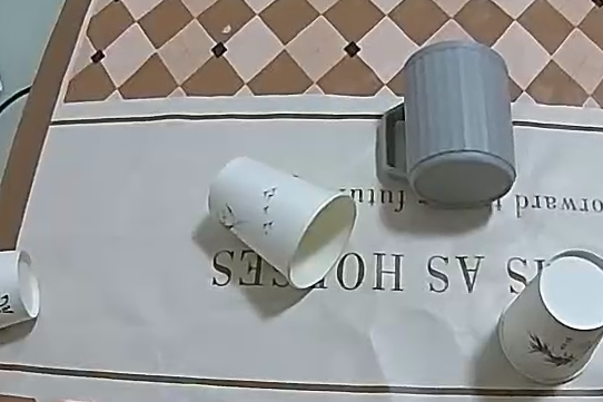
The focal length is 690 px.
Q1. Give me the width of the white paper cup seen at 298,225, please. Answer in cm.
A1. roughly 6.0 cm

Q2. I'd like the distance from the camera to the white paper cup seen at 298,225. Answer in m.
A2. roughly 0.440 m

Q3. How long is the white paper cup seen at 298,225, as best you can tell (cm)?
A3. roughly 10.6 cm

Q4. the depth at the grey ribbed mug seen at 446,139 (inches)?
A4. roughly 17.8 in

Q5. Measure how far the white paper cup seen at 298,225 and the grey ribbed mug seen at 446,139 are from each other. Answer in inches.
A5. roughly 4.6 in

